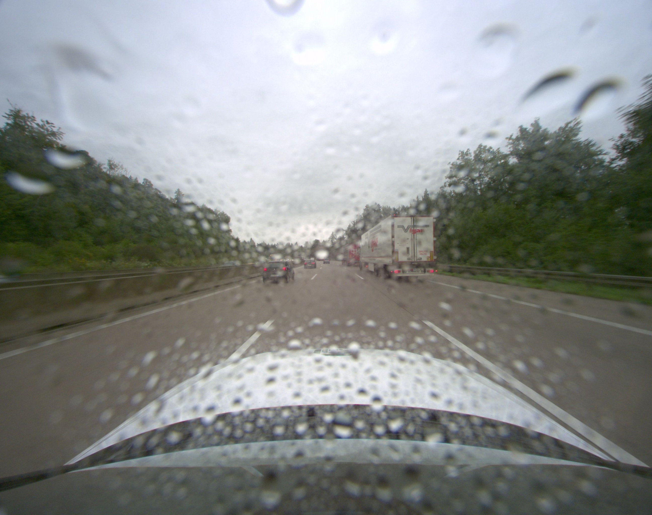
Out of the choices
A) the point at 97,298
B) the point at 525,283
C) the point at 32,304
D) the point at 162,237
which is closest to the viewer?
the point at 32,304

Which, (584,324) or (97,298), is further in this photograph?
(97,298)

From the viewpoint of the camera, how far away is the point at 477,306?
7199 millimetres

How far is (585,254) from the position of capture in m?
14.1

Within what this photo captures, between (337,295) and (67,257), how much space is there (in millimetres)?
35661

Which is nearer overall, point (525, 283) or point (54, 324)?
point (54, 324)

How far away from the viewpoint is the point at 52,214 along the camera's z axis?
131 feet

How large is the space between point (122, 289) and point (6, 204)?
44270 millimetres

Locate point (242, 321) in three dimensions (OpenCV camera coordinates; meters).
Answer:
(-2.20, 1.61, 6.07)

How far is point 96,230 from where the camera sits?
50.4 m

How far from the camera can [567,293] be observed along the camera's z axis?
9249mm

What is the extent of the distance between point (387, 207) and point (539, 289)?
7.77 m

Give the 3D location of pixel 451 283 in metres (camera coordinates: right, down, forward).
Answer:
(6.55, 1.47, 13.20)

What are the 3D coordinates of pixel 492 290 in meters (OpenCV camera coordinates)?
(6.88, 1.44, 10.37)

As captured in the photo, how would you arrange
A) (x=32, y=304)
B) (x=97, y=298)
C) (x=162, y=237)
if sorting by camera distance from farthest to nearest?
(x=162, y=237), (x=97, y=298), (x=32, y=304)

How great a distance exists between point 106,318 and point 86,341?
2.43 m

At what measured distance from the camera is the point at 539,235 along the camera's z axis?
872 inches

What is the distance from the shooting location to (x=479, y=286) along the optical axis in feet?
38.9

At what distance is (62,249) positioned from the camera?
110 feet

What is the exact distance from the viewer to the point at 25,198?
36.3 meters

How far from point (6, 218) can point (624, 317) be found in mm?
55251

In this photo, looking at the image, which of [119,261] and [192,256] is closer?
[119,261]

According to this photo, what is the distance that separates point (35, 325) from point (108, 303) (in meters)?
1.84
